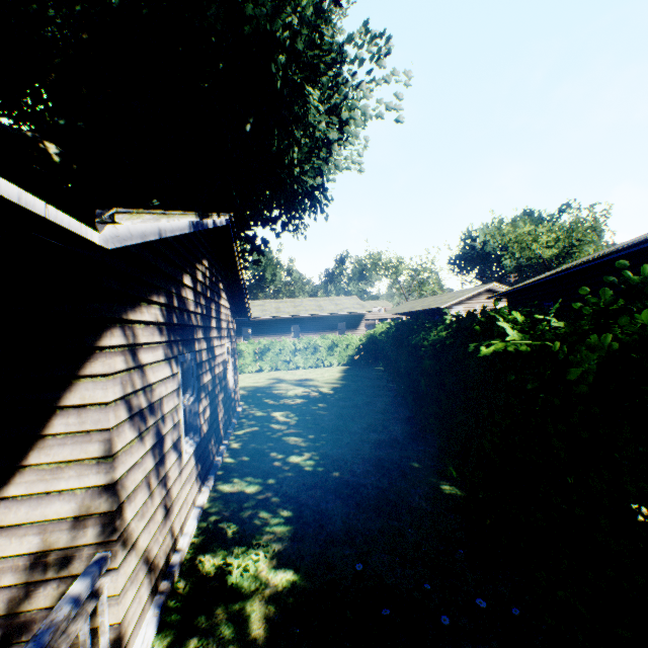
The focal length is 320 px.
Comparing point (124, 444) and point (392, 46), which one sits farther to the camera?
point (392, 46)

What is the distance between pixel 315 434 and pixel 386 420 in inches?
92.8

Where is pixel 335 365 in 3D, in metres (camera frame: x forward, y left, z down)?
(24.00, -0.86, 3.04)

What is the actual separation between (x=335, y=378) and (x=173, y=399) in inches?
589

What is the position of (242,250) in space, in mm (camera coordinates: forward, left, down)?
(23109, 5813, -5236)

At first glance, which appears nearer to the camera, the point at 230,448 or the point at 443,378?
the point at 443,378

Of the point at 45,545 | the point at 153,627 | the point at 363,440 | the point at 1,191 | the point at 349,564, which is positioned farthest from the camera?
the point at 363,440

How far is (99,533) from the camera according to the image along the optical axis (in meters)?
2.72

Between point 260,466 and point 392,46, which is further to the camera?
point 392,46

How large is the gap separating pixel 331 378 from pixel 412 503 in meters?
13.8

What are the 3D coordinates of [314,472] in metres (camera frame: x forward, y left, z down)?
(6.69, 0.20, 3.06)

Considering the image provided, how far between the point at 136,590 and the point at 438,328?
543cm

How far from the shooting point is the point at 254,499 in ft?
18.8

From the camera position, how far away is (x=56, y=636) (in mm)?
2045

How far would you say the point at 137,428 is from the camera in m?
3.26

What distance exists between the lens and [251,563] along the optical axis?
164 inches

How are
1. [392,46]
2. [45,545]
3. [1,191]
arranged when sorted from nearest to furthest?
[1,191] → [45,545] → [392,46]

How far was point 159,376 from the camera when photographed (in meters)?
3.98

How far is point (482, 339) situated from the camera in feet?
13.4

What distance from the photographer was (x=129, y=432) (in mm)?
3082

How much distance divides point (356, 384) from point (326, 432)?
7595 millimetres

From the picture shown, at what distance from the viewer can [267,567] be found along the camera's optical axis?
160 inches

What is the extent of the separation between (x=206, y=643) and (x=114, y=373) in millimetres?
2743
